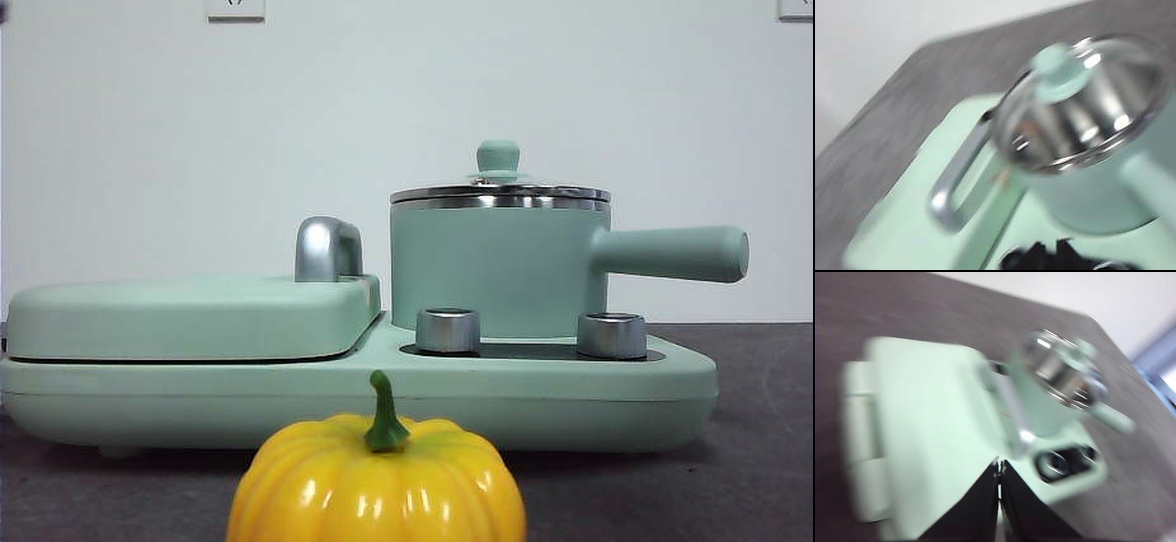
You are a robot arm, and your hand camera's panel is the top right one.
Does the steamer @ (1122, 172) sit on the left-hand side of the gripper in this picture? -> No.
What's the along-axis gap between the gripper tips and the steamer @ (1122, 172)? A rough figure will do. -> About 19 centimetres, forward only.
